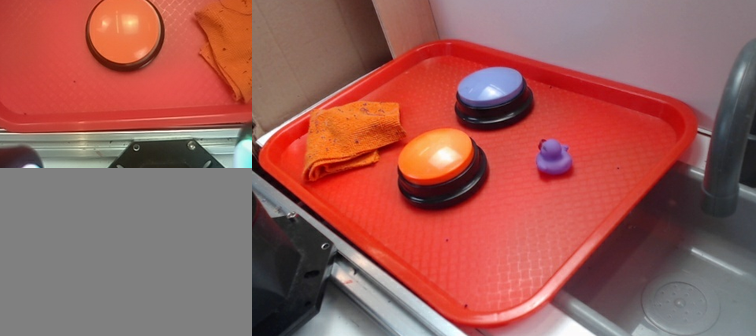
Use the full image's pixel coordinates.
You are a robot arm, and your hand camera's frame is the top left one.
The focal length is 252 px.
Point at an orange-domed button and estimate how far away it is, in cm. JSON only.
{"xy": [124, 28], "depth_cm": 26.0}
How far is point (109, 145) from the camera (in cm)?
28.2
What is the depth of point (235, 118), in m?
0.274
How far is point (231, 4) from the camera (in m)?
0.272
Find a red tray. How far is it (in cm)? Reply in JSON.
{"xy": [27, 84], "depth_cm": 28.4}
